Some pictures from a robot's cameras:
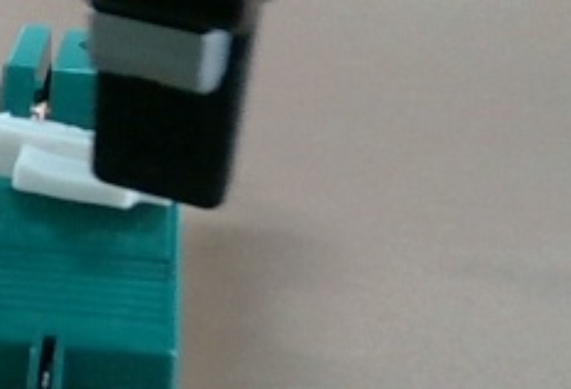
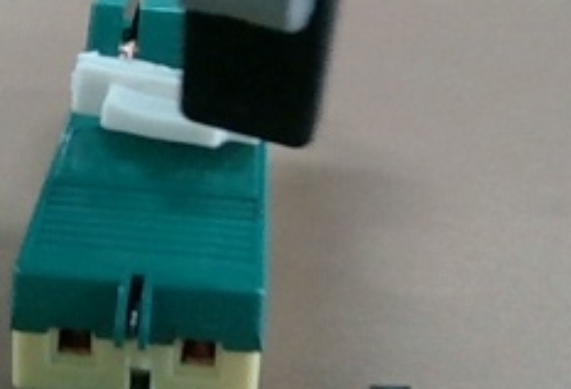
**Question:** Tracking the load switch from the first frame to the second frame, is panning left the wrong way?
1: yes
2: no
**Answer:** 1: yes

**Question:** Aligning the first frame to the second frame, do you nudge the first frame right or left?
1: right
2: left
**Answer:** 1: right

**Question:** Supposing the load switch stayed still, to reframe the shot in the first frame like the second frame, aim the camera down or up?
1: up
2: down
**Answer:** 2: down

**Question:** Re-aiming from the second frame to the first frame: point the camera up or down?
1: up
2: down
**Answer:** 1: up

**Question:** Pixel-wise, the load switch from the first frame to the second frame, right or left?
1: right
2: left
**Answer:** 1: right

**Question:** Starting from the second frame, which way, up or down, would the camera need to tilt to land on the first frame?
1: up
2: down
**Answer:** 1: up

